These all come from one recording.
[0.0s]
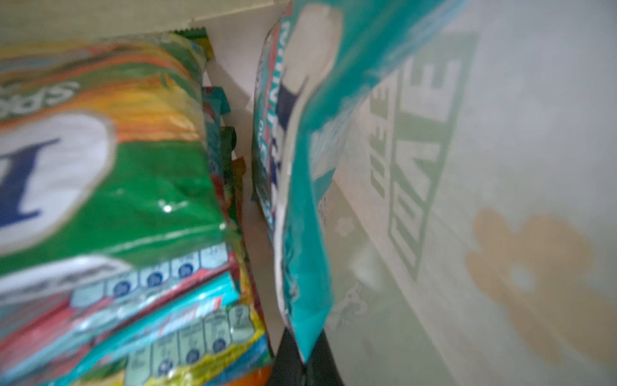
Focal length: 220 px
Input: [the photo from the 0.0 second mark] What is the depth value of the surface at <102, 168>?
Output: 6.0 cm
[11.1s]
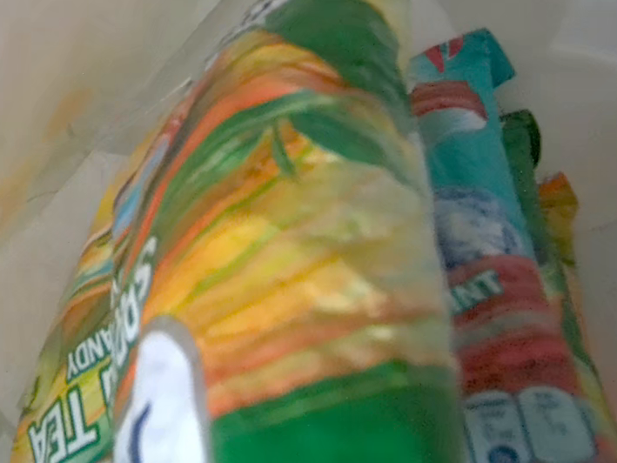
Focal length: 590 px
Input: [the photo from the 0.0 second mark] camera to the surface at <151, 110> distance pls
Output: 6.8 cm
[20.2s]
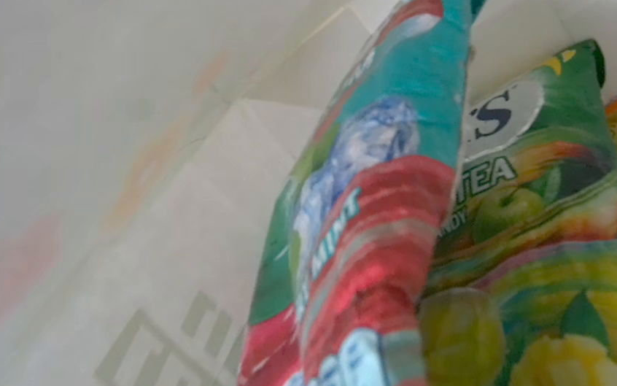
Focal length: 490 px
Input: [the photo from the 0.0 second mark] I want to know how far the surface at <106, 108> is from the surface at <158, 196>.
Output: 3.2 cm
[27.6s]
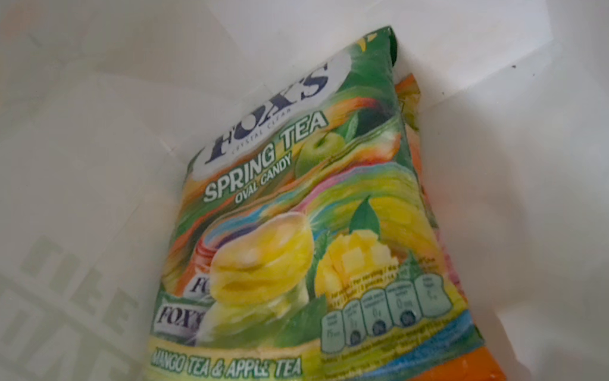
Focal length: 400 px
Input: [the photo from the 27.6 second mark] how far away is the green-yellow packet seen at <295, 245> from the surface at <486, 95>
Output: 11.3 cm
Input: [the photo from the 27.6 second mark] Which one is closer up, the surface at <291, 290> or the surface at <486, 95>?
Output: the surface at <291, 290>
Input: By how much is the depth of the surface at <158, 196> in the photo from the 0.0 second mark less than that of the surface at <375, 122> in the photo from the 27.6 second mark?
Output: 9.4 cm
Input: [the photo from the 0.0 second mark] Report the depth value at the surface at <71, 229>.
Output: 5.7 cm
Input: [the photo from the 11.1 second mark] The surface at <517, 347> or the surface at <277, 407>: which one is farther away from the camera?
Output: the surface at <517, 347>
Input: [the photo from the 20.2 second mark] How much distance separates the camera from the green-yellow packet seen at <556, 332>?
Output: 13.0 cm
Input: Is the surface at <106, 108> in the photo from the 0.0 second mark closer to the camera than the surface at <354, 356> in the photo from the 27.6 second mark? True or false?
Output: true
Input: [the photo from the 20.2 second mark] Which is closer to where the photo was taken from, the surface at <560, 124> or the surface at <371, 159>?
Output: the surface at <371, 159>
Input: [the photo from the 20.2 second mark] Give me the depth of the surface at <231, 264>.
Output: 19.4 cm
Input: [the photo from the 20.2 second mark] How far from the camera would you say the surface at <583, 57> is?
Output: 17.4 cm
